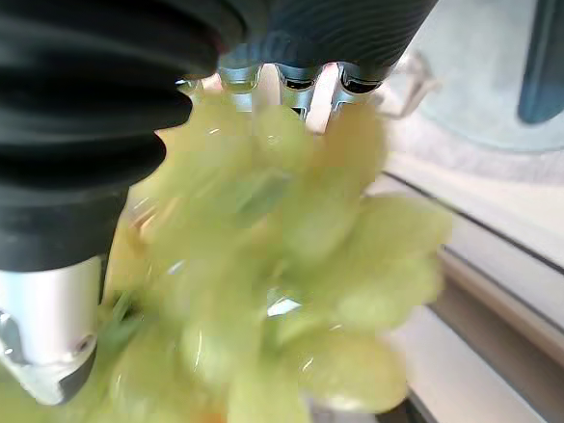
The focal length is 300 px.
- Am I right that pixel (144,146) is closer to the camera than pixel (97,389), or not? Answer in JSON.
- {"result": true}
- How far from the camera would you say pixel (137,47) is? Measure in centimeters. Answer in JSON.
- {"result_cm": 4.9}
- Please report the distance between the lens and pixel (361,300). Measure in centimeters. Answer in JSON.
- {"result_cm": 8.5}
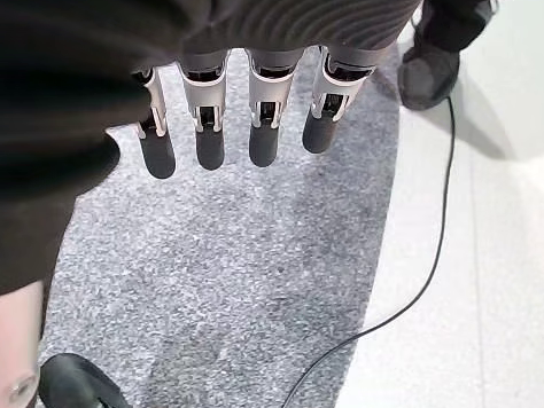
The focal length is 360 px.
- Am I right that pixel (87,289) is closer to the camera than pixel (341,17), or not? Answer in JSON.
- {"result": false}
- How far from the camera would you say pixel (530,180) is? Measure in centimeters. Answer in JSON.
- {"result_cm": 82.5}
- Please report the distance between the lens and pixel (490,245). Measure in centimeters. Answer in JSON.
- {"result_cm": 72.0}
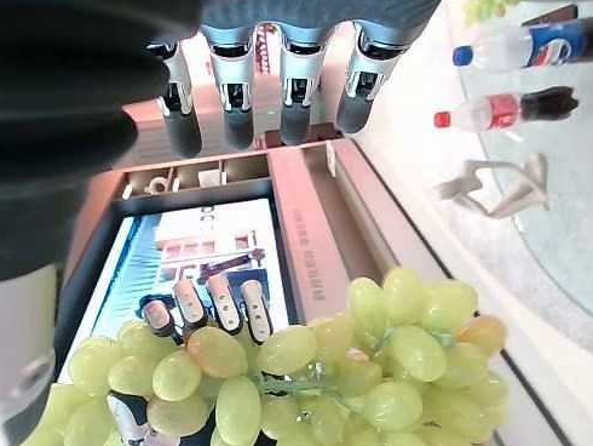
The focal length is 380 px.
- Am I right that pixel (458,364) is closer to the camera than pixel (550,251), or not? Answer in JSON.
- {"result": true}
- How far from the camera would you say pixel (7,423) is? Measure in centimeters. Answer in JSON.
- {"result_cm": 7.8}
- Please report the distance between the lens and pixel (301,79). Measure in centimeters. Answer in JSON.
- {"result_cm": 15.3}
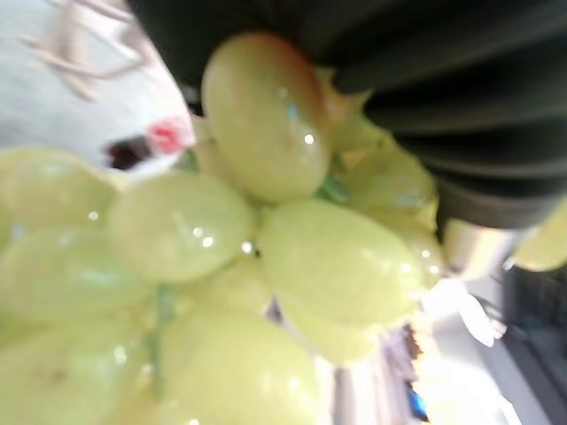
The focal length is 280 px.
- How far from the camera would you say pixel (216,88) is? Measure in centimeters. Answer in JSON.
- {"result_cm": 6.2}
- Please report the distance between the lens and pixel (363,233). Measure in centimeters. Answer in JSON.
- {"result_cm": 6.9}
